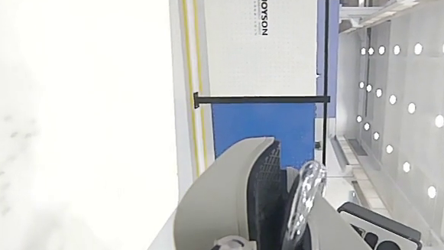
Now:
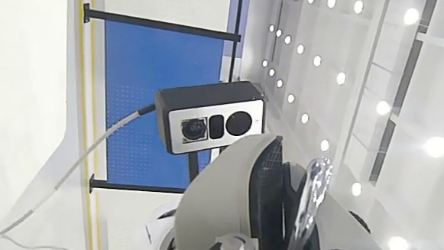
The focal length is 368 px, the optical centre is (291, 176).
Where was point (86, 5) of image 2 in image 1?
[196, 94]
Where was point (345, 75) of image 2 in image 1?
[443, 117]
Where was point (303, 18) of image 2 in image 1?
[391, 70]
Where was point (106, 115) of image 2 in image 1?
hidden
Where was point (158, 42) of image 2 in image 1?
[257, 115]
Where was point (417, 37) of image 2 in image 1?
out of view
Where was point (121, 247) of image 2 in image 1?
out of view
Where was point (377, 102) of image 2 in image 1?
out of view
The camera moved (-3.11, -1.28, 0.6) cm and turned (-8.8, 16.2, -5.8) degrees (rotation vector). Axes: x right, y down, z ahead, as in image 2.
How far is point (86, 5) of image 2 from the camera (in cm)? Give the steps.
Match in image 1: (196, 94)
Lens distortion: too large to triangulate
Depth ≈ 261.2 cm
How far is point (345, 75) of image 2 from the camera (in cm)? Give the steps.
Match in image 1: (443, 117)
Lens distortion: small
Corrected for the turn = (443, 117) rotated by (8.8, -16.2, 5.8) degrees = (342, 74)
Parallax in x = 342 - 345 = -3 px, too small to triangulate
Depth ≈ 701.9 cm
